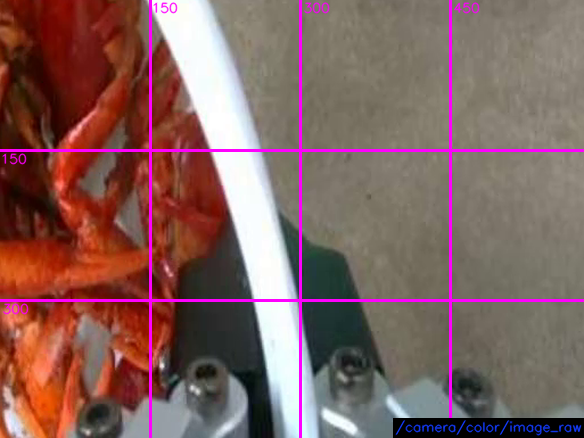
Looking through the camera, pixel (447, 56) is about 71.3 centimeters away.
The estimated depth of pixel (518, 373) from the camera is 70.3 centimeters.
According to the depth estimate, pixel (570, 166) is 68.1 centimeters from the camera.
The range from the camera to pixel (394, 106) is 73.4 centimeters.
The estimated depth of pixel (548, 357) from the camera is 69.4 centimeters.
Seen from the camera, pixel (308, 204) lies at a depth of 76.7 centimeters.
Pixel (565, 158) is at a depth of 68.2 centimeters.
